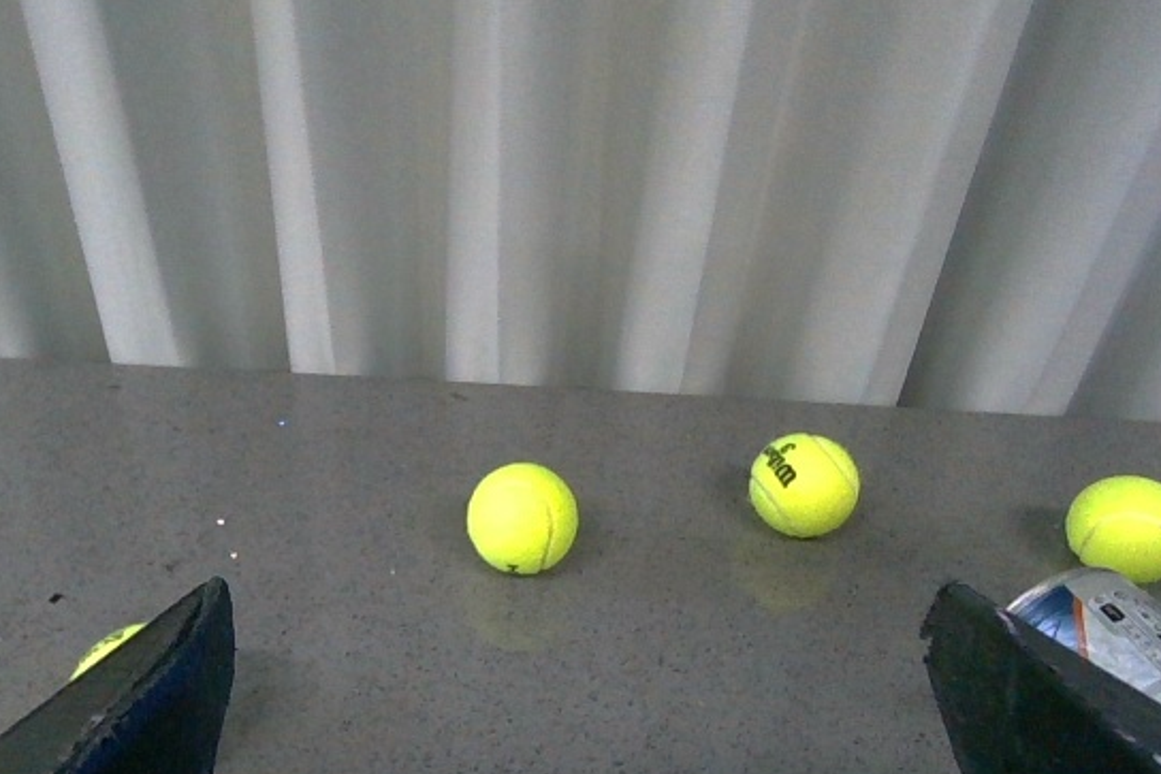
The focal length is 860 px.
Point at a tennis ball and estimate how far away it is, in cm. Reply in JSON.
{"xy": [523, 510], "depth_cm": 49.7}
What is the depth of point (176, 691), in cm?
8.4
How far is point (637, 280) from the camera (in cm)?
69.1
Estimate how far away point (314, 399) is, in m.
0.710
